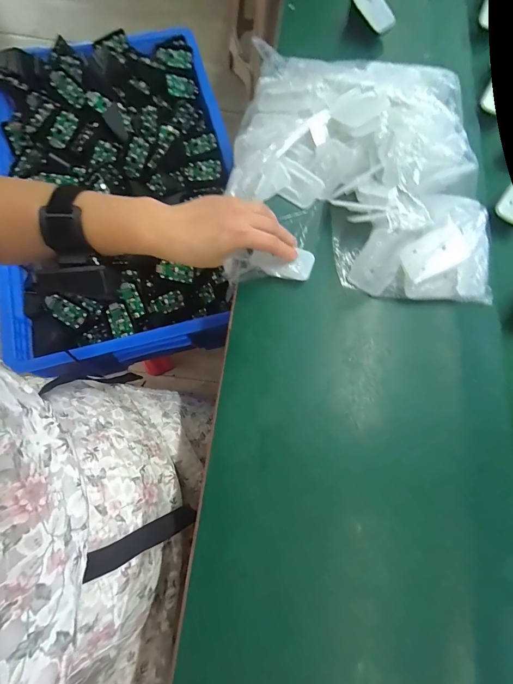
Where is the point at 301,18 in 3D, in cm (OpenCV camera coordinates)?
(6.9, -48.9, 49.4)

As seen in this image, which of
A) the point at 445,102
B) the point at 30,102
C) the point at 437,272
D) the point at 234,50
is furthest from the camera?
the point at 234,50

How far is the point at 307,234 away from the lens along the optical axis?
390 millimetres

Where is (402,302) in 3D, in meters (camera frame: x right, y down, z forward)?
(0.162, -0.044, 0.360)

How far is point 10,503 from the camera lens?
180 mm

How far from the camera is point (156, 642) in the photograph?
35.9 centimetres

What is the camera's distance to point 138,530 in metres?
0.325

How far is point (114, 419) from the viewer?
38.7cm

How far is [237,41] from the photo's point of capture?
1244mm

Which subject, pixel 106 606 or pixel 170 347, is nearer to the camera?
pixel 106 606

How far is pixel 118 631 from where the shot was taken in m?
0.309

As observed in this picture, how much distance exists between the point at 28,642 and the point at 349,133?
529mm

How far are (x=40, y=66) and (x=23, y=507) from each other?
30.53 inches

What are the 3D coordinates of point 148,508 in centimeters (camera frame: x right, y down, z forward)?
(-11.4, 17.7, 34.5)

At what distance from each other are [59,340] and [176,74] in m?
0.514

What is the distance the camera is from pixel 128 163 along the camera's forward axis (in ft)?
1.831

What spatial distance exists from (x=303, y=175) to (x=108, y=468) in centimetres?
39.7

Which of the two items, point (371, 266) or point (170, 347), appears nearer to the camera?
point (371, 266)

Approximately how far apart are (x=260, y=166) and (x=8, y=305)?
1.317ft

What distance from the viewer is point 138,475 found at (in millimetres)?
349

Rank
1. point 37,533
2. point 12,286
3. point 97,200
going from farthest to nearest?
point 12,286 → point 97,200 → point 37,533

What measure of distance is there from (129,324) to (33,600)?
36.7 centimetres

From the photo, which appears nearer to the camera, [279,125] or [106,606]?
[106,606]
